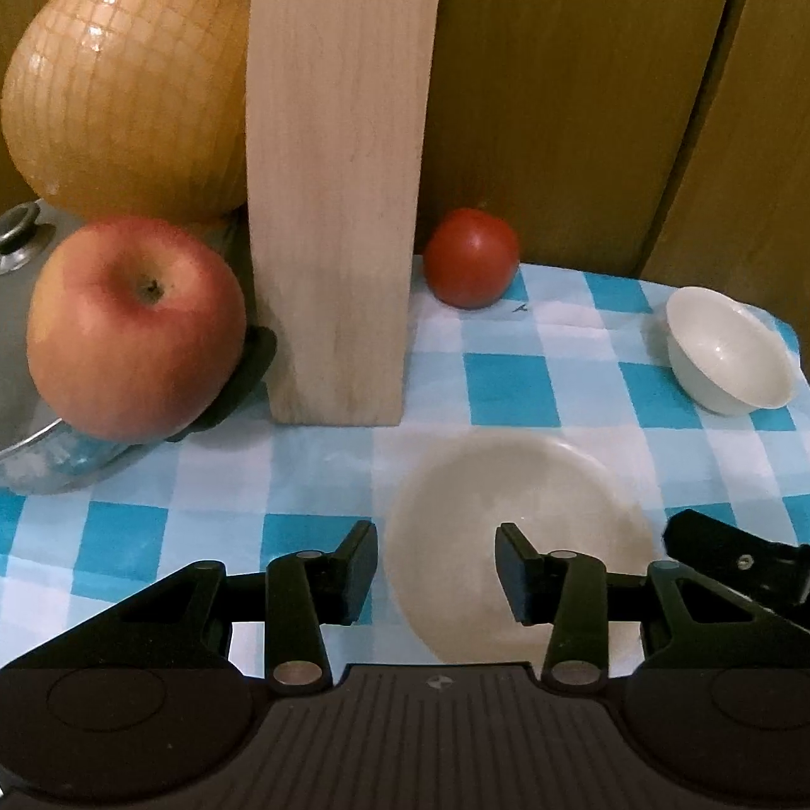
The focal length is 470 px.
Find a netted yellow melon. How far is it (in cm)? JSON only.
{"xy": [125, 106], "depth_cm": 11.9}
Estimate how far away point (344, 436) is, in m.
0.252
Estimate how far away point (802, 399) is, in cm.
32.1
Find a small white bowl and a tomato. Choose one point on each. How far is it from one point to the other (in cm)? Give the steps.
Small white bowl: pixel (730, 358), depth ≈ 31.5 cm
Tomato: pixel (469, 258), depth ≈ 28.5 cm
Gap in the image plane ≈ 21.4 cm
Depth gap = 31.5 − 28.5 = 3.0 cm
Straight-line distance = √(gap in the image plane² + depth gap²) = √(21.4² + 3.0²) = 21.6 cm
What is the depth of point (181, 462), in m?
0.231
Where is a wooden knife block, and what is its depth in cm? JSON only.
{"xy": [338, 250], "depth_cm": 18.5}
